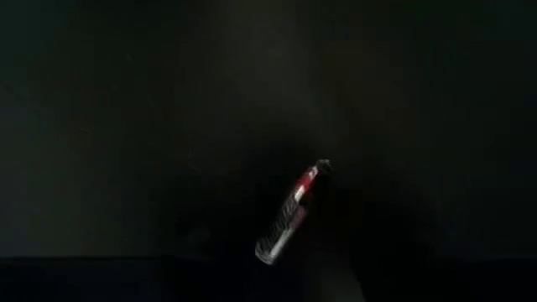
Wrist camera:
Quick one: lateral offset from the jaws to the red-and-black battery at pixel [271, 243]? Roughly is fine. 1 cm left.
